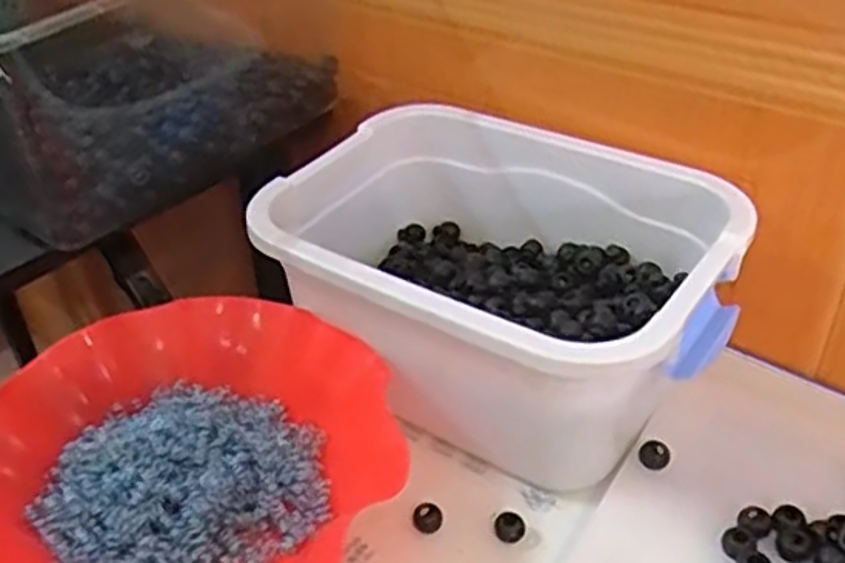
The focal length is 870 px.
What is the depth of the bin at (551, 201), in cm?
52.2
